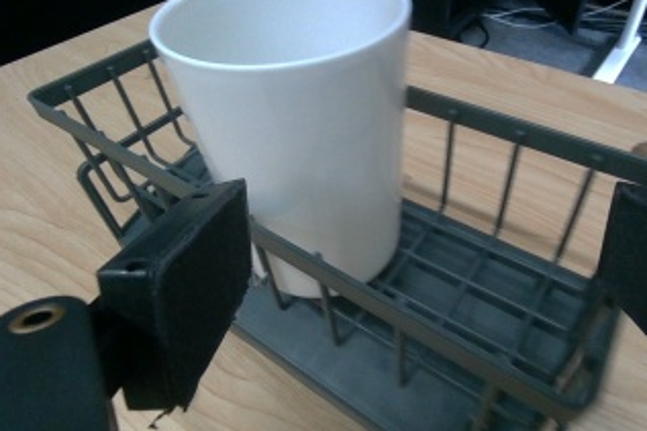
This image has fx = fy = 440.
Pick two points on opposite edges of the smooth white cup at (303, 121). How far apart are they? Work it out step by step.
Physical span ≈ 6.3 cm
Endpoints: (188, 115), (402, 127)
Apparent span = √((402 − 188)² + (127 − 115)²) = 214 px
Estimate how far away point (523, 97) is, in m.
0.359
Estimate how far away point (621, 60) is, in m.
1.576
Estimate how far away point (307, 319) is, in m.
0.195
